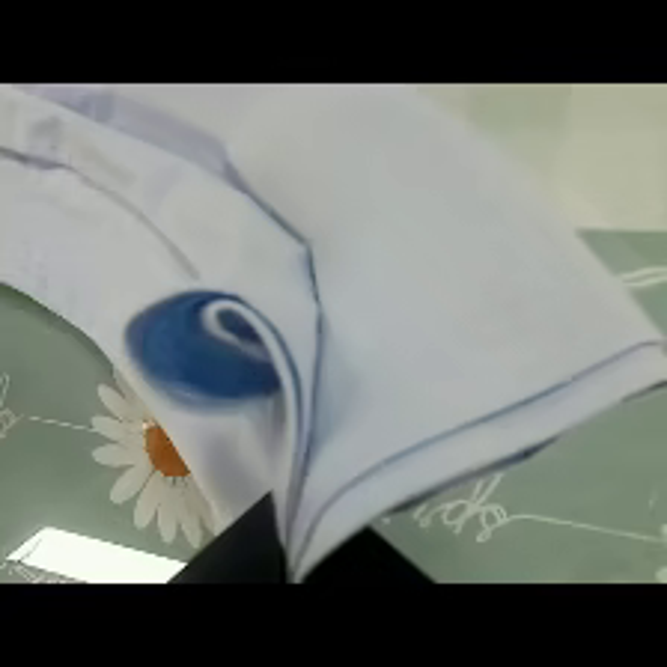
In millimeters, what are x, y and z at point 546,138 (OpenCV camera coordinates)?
(109, -99, 291)

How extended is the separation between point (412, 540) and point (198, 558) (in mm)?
234

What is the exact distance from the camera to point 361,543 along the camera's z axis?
0.488 feet

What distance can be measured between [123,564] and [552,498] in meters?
0.26

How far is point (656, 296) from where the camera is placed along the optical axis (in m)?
0.28

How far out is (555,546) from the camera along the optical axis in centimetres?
32.4

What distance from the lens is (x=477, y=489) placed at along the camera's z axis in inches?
13.21

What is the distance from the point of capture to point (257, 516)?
16.7cm

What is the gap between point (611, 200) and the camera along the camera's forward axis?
0.29m

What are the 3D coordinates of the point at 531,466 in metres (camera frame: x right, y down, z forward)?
(0.114, 0.045, 0.322)

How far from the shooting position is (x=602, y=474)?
1.016 ft

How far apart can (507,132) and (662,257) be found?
0.08 m

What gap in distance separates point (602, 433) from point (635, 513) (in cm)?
3.9

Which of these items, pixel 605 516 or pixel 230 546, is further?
pixel 605 516

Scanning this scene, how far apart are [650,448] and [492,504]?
7.5 centimetres

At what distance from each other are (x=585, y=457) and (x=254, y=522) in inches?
8.10

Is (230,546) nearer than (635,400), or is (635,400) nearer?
(230,546)

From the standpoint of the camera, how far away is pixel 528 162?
0.30m

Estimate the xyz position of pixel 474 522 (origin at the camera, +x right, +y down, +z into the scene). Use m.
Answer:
(0.092, 0.076, 0.339)

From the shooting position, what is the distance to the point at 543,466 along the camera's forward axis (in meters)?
0.32
